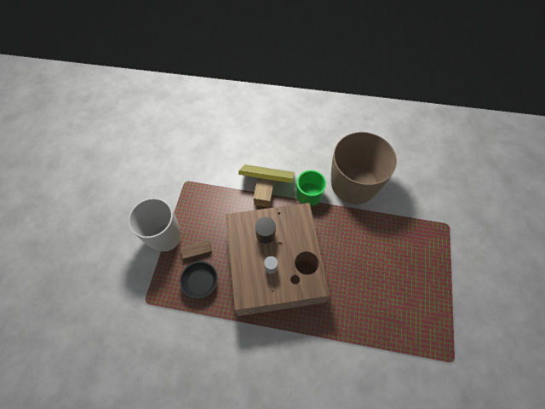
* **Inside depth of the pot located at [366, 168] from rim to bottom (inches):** 5
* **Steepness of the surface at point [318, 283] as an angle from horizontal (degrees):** 0
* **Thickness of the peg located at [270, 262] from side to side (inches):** 1
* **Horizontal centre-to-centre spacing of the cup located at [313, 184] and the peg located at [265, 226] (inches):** 7
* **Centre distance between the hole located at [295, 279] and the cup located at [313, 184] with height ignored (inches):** 10
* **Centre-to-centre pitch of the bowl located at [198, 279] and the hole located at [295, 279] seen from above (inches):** 8
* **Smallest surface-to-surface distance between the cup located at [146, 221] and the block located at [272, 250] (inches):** 4
